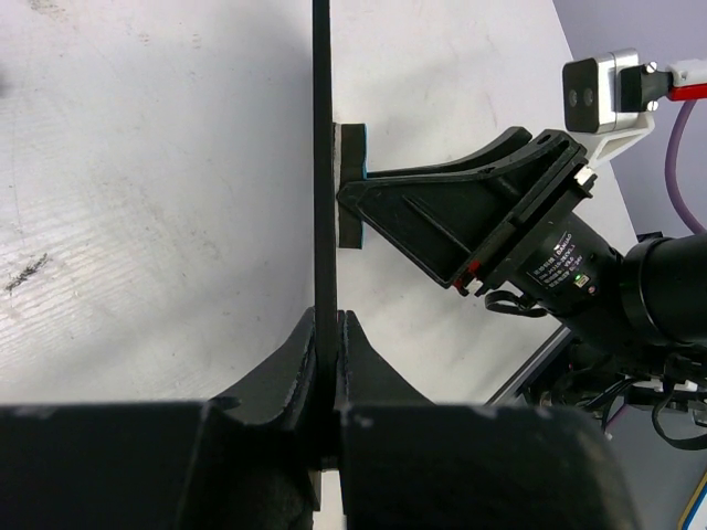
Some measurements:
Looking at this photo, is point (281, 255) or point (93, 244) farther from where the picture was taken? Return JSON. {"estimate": "point (281, 255)"}
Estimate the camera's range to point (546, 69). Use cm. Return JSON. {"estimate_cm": 57.6}
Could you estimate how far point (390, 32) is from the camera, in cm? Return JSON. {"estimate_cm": 42.8}
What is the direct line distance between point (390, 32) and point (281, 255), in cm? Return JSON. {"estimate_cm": 25.9}
